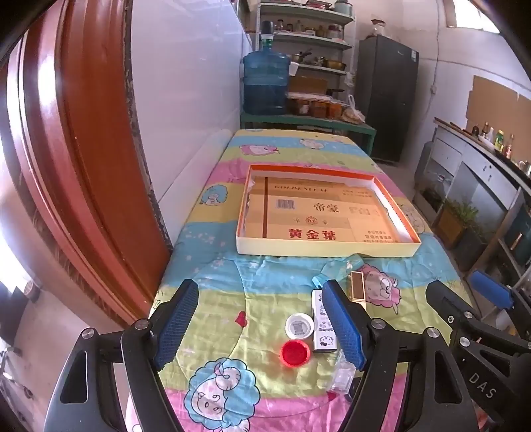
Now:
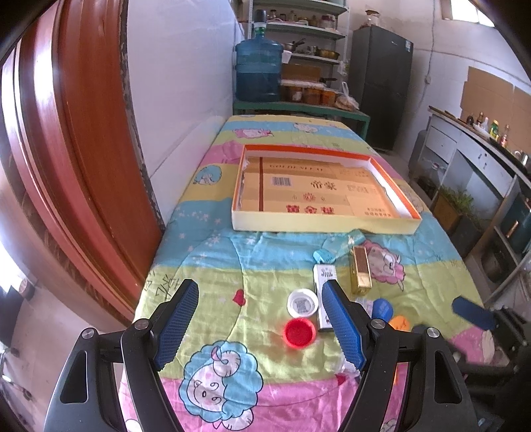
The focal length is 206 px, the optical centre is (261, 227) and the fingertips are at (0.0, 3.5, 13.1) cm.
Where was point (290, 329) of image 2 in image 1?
[287, 350]
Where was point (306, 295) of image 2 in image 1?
[303, 319]
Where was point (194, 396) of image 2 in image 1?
[198, 406]
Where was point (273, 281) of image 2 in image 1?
[273, 304]
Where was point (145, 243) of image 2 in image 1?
[153, 264]
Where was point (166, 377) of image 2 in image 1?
[173, 388]
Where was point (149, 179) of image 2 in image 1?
[158, 203]
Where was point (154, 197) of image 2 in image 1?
[162, 220]
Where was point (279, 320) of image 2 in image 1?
[277, 341]
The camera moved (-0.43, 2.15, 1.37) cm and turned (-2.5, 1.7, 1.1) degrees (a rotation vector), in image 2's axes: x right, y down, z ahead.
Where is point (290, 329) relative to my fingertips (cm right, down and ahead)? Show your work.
In image 1: (287, 350)
Lens distortion: too large to triangulate
Depth by eye ~ 17.7 cm
Right of the camera ~ 2.7 cm
Down from the camera ~ 9.7 cm
Offset = (right, down, depth) - fingertips = (2.7, 9.7, 17.7) - (0.0, 3.5, 13.1) = (2.7, 6.2, 4.6) cm
Would closing now pinch that exact spot? no
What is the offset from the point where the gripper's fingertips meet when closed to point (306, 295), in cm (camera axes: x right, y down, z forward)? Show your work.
In image 1: (303, 319)
Lens distortion: too large to triangulate
Depth by eye ~ 20.2 cm
Right of the camera ~ 4.6 cm
Down from the camera ~ 7.1 cm
Offset = (right, down, depth) - fingertips = (4.6, 7.1, 20.2) - (0.0, 3.5, 13.1) = (4.6, 3.6, 7.1) cm
Would closing now pinch that exact spot? no
